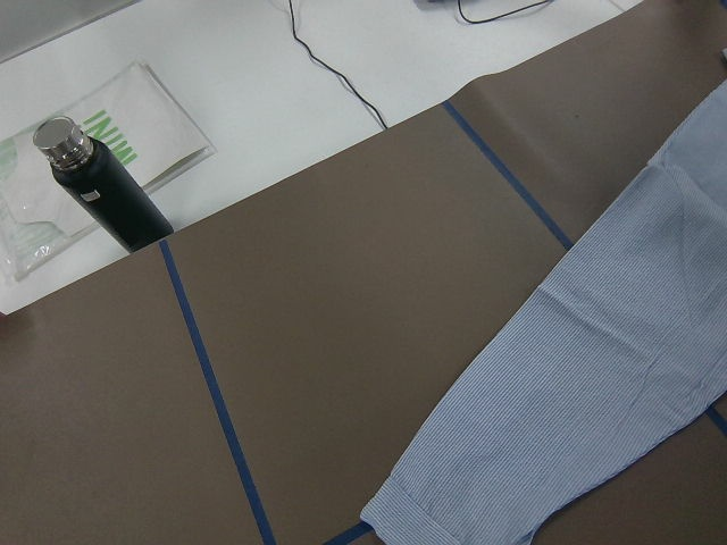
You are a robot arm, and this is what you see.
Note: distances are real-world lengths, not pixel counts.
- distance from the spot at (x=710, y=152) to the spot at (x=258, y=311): 54.0 cm
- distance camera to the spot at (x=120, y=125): 88.8 cm
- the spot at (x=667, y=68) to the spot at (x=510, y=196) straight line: 28.1 cm
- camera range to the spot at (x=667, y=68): 66.7 cm
